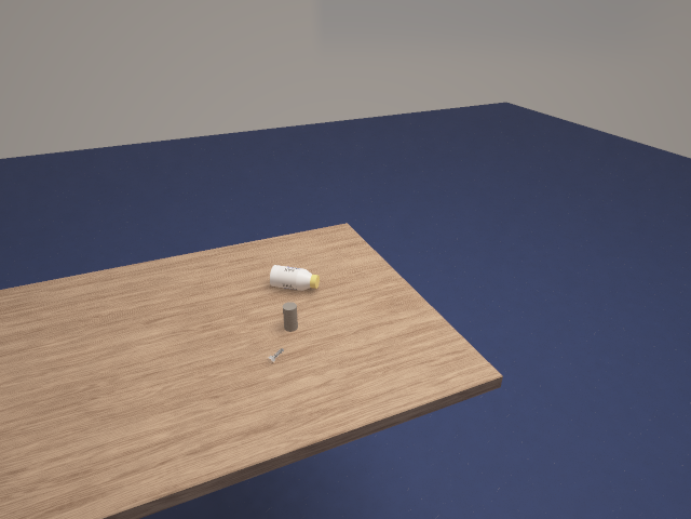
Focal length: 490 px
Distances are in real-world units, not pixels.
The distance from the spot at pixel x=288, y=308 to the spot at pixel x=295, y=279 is 0.13 m.
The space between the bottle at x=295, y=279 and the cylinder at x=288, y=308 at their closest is 0.10 m.
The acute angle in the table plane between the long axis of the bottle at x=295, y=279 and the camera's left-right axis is 15 deg.
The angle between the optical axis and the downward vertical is 60 deg.
